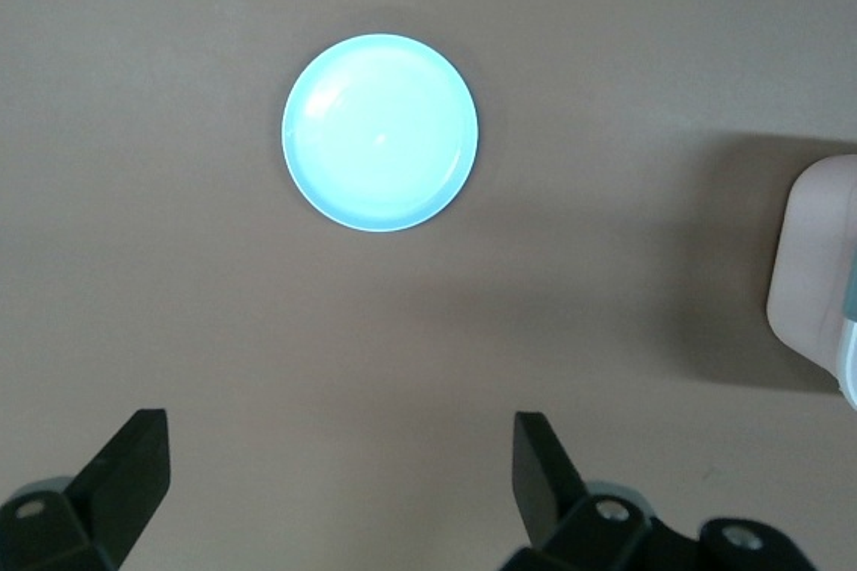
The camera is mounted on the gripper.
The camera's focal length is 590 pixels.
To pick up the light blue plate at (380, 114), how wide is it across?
186 millimeters
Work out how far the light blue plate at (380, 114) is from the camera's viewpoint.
566 millimeters
